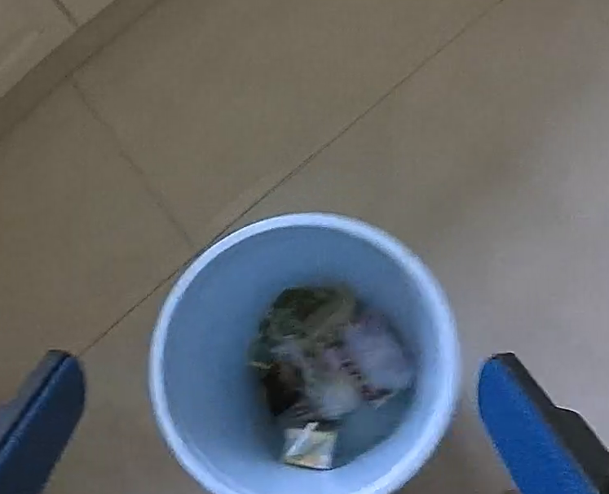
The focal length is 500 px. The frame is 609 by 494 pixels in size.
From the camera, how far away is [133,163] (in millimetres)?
699

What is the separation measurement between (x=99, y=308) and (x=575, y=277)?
613 mm

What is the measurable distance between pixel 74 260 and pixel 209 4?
474 millimetres

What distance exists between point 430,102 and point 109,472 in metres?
0.650

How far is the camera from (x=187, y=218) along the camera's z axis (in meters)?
0.659

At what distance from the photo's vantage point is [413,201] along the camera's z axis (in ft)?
2.011

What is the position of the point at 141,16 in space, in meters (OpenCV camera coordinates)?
(-0.292, -0.414, 0.807)

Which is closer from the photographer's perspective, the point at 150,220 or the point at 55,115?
the point at 150,220

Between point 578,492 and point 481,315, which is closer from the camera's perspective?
point 578,492

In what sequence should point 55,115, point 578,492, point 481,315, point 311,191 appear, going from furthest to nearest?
point 55,115
point 311,191
point 481,315
point 578,492

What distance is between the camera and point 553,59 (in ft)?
2.084

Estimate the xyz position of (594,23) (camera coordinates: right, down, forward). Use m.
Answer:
(0.464, -0.343, 0.643)

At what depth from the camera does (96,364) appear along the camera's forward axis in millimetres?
620

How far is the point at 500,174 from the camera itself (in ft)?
1.972

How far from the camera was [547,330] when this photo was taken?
1.765ft

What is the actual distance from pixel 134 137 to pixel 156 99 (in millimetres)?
71

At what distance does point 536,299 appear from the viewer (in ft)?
1.806

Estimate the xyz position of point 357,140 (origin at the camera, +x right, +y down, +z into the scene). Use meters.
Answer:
(0.070, -0.139, 0.649)

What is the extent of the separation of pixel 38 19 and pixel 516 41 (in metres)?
0.765

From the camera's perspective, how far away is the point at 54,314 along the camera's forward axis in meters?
0.650

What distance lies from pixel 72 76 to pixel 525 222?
75.8cm

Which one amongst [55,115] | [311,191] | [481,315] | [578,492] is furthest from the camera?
[55,115]

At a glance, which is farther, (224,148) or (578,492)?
(224,148)
